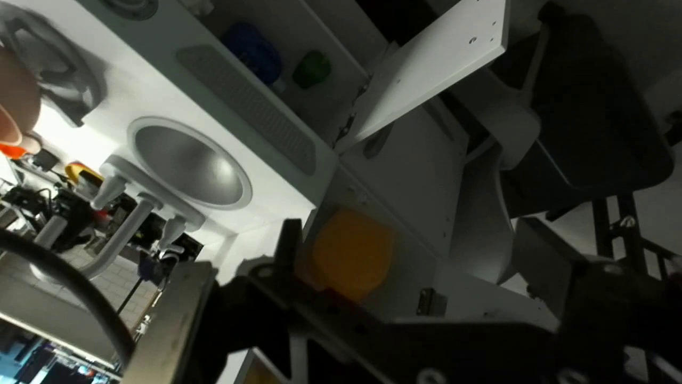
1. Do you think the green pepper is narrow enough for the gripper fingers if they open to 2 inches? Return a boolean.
false
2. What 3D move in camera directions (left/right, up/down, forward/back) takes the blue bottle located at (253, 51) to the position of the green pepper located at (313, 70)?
right 3.6 inches; down 1.1 inches; forward 0.0 inches
